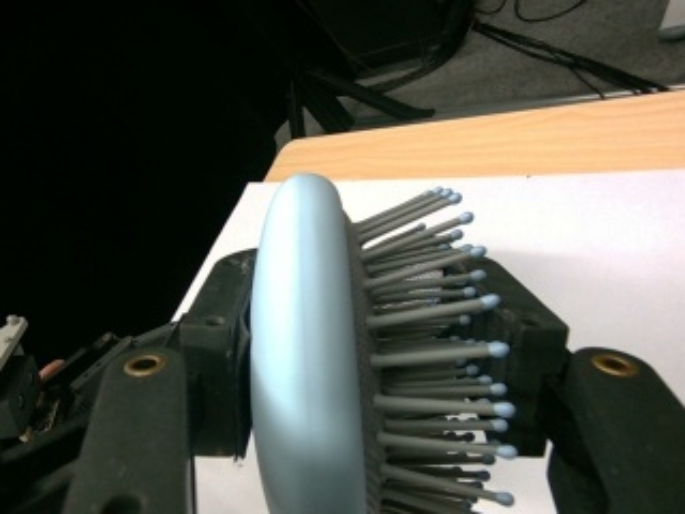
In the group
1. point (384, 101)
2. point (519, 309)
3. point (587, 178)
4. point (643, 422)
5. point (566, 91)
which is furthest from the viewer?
point (384, 101)

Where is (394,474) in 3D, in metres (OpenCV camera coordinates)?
(0.009, 0.036, 0.078)

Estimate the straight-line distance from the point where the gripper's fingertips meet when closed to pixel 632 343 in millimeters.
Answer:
266

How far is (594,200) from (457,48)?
145.8 cm

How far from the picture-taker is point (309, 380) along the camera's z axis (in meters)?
0.07

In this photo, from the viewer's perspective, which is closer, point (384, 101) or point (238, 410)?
point (238, 410)

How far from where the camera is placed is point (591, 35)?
52.75 inches

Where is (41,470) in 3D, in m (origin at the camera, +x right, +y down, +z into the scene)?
(-0.042, 0.030, 0.062)

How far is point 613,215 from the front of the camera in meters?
0.35

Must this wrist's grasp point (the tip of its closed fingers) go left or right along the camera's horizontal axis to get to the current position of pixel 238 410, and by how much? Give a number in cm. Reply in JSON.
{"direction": "left", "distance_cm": 1.9}

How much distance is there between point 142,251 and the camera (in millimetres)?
1272

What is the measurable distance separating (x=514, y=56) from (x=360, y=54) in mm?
535

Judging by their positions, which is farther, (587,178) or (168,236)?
(168,236)

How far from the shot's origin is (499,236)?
1.304 ft

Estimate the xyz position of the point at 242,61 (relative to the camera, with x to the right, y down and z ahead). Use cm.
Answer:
(-33.1, -64.8, 151.4)

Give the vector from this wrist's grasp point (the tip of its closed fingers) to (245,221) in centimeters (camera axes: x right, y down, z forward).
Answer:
(-13.5, -5.6, 51.4)

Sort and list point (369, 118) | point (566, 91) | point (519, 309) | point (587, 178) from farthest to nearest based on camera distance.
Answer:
point (369, 118) → point (566, 91) → point (587, 178) → point (519, 309)

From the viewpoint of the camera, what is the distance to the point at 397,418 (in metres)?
0.08

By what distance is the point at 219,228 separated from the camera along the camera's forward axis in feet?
4.91

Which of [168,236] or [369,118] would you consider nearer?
[168,236]

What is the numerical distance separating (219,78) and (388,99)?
551 mm

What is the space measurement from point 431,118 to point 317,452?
5.151 ft

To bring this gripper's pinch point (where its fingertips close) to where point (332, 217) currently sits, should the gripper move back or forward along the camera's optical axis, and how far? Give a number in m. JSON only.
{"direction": "back", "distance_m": 0.026}

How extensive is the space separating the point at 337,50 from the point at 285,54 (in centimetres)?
28.1

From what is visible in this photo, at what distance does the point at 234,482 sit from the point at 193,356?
1.299ft

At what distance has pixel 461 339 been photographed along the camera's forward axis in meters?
0.09

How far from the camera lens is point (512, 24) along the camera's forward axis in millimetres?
1555
